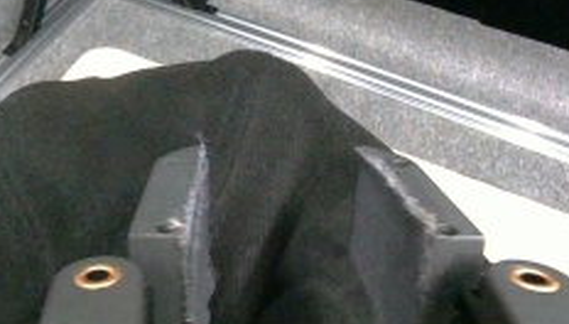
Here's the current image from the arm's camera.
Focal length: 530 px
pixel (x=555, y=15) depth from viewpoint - 1.3 m
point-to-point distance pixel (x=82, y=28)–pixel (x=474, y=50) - 1.1 m
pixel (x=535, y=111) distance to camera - 1.4 m
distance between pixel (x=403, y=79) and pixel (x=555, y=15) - 0.4 m
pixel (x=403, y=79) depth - 1.4 m
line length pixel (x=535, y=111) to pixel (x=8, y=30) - 1.4 m
